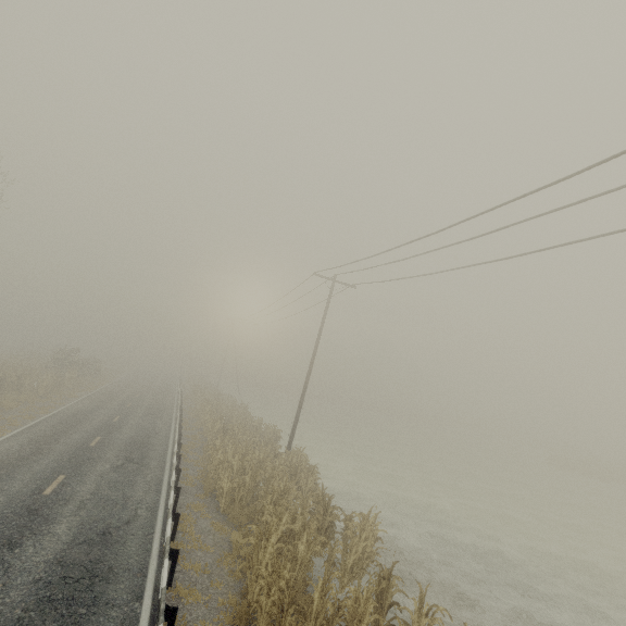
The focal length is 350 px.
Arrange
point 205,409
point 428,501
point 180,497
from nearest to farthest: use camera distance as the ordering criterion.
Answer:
point 180,497
point 428,501
point 205,409

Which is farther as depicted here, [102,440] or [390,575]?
[102,440]

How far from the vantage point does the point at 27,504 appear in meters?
10.1

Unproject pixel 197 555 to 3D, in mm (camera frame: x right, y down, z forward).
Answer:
(-3370, 7088, 9846)

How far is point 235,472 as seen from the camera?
49.5 ft

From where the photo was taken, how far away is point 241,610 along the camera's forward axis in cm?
758

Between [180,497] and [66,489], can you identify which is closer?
[66,489]

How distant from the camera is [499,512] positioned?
22.6 meters

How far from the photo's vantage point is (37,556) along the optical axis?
7.97m

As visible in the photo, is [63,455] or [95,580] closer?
[95,580]

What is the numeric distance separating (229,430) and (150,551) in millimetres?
11797

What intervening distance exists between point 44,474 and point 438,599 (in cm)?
1415

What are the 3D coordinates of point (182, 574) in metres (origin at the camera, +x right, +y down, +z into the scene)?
(-3.45, 6.90, 8.89)

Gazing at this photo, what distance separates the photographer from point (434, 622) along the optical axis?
7586 millimetres

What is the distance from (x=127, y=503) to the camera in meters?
11.6

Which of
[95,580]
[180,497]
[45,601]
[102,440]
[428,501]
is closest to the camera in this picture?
[45,601]
